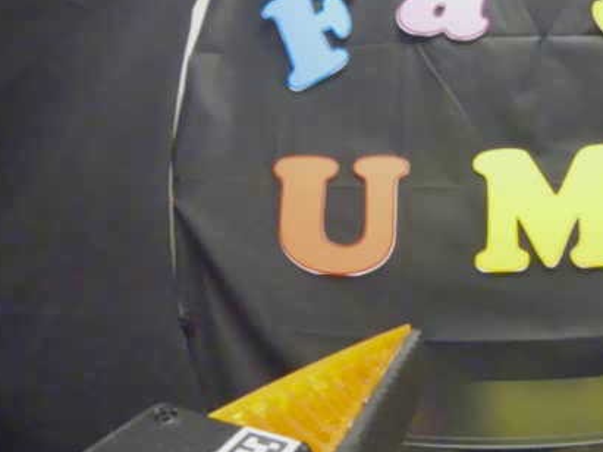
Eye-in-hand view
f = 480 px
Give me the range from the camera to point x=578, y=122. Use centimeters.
93.9 cm or so.
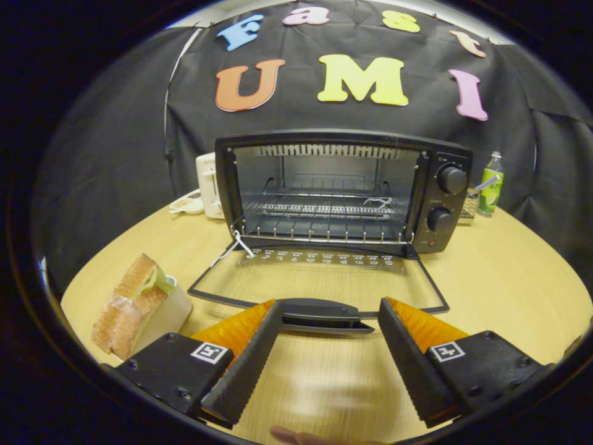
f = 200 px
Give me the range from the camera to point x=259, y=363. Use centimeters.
8.3 cm or so.
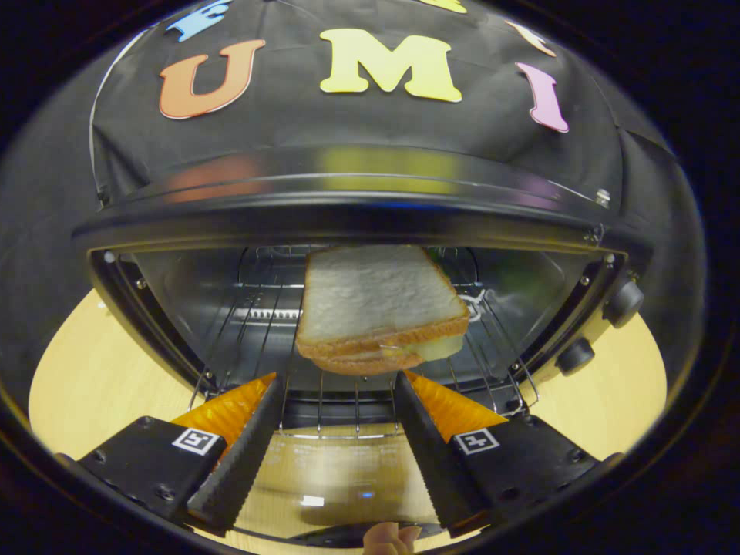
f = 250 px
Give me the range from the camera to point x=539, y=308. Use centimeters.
14.9 cm or so.
